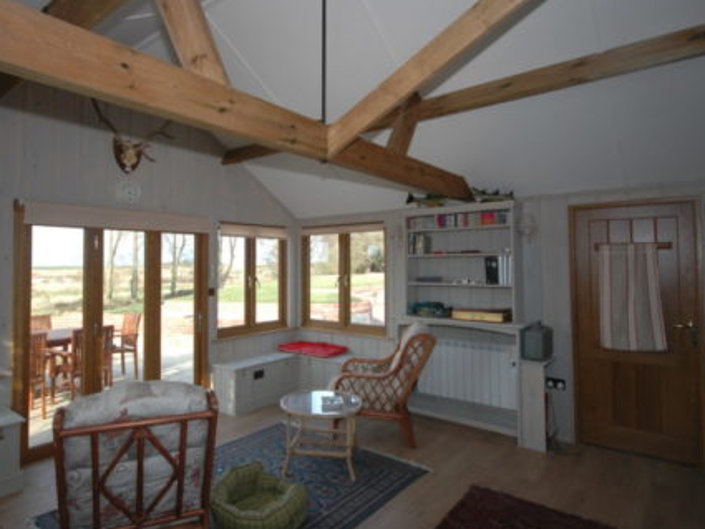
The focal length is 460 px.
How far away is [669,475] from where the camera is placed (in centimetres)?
376

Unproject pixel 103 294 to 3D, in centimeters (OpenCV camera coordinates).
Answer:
(-219, 26, 388)

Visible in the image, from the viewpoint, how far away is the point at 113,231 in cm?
396

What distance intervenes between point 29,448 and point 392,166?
351 cm

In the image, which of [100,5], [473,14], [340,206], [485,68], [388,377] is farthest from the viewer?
[340,206]

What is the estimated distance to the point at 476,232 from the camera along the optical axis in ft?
15.5

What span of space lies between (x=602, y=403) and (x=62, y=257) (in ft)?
15.6

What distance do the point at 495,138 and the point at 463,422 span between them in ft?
8.70

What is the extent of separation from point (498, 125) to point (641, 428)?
277 centimetres

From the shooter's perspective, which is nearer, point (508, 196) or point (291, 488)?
point (291, 488)

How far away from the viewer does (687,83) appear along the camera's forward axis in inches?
122

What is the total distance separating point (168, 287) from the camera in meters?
4.50

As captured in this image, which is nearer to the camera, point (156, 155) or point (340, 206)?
point (156, 155)

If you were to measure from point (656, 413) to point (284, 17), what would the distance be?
4.28m

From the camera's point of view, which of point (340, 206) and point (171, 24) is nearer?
point (171, 24)

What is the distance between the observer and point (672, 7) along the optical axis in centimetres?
263

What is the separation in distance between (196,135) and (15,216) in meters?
1.99

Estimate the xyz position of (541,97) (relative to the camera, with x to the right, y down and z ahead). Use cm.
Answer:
(135, -122, 344)

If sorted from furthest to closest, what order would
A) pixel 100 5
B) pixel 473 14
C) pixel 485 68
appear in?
pixel 485 68, pixel 473 14, pixel 100 5

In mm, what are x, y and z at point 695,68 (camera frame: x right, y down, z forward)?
(2076, -1200, 2992)

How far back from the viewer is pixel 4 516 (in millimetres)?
2731

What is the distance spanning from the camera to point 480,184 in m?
4.58

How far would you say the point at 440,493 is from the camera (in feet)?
10.8
